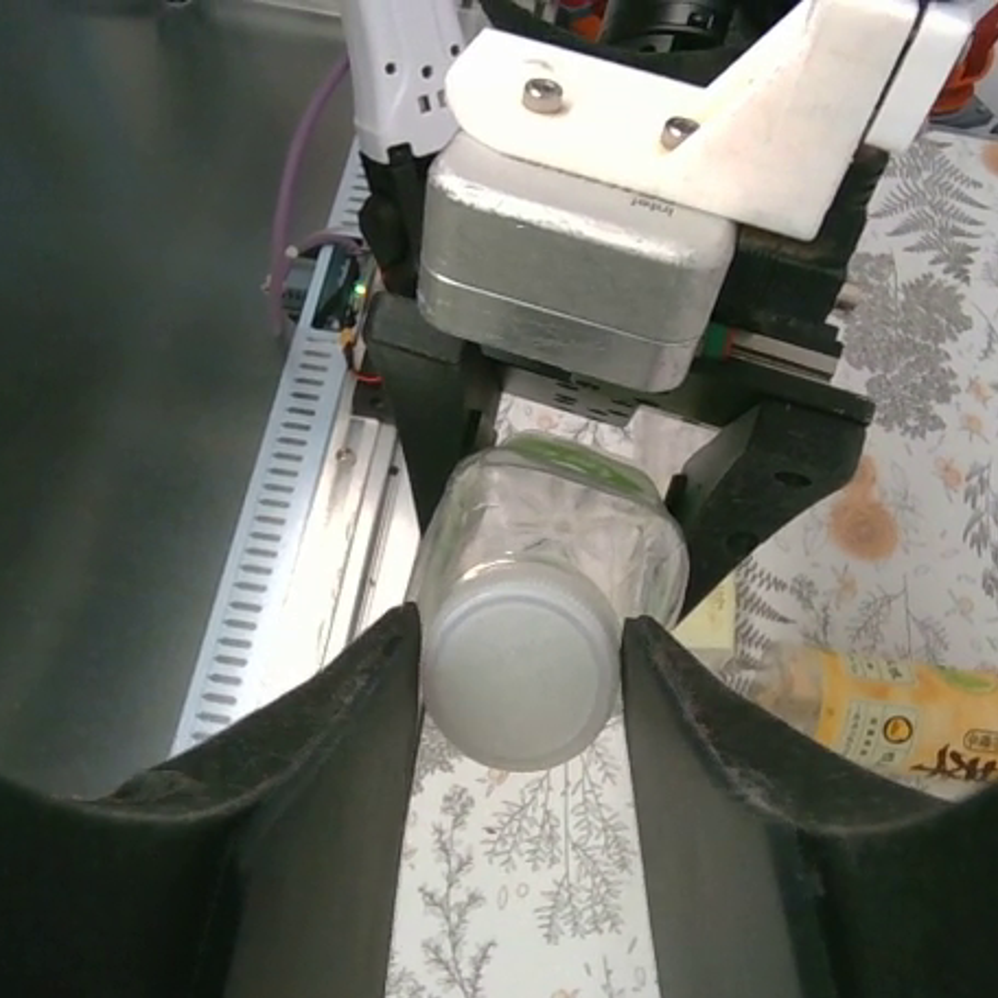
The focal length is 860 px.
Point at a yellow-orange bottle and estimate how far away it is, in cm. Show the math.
Pixel: (907, 721)
Opposite edges: (938, 777), (953, 671)
Size in pixels = sqrt((953 - 938)^2 + (777 - 671)^2) = 107 px
Physical size ≈ 5.7 cm
Distance from the camera = focal length * physical size / size in pixels = 860 * 5.7 / 107 = 45.8 cm
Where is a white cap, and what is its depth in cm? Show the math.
Pixel: (521, 640)
Opposite edges: (516, 769), (524, 564)
Size in pixels = sqrt((524 - 516)^2 + (769 - 564)^2) = 205 px
Physical size ≈ 3.4 cm
Distance from the camera = focal length * physical size / size in pixels = 860 * 3.4 / 205 = 14.3 cm
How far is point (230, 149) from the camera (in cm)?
63.2
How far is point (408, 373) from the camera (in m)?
0.181
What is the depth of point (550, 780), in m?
0.482
